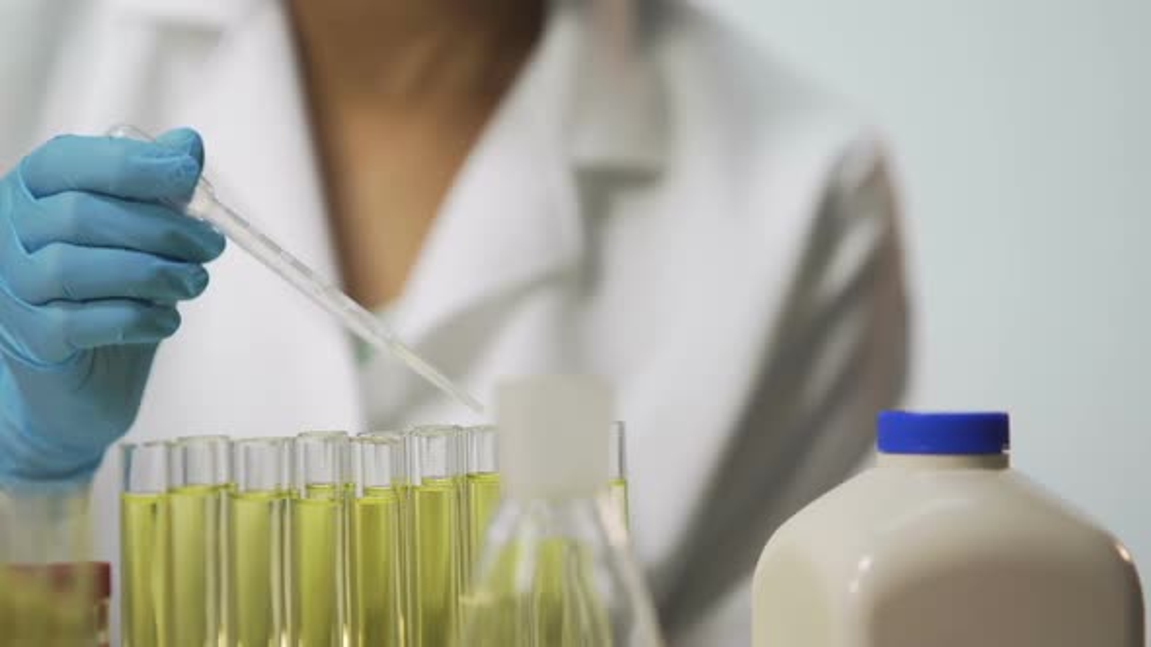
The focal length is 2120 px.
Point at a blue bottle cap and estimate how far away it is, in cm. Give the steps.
Pixel: (943, 433)
Opposite edges: (878, 433), (1009, 433)
Size in pixels = 1009 - 878 = 131 px
Real size: about 3.7 cm
Distance from the camera = focal length * real size / size in pixels = 2120 * 3.7 / 131 = 59.9 cm
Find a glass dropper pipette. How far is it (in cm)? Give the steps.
Pixel: (307, 281)
Opposite edges: (112, 129), (482, 410)
Size in pixels = sqrt((482 - 112)^2 + (410 - 129)^2) = 465 px
Real size: about 16.0 cm
Distance from the camera = focal length * real size / size in pixels = 2120 * 16.0 / 465 = 72.9 cm
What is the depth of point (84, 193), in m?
0.783
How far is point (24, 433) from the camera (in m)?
0.832
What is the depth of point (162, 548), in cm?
64.9
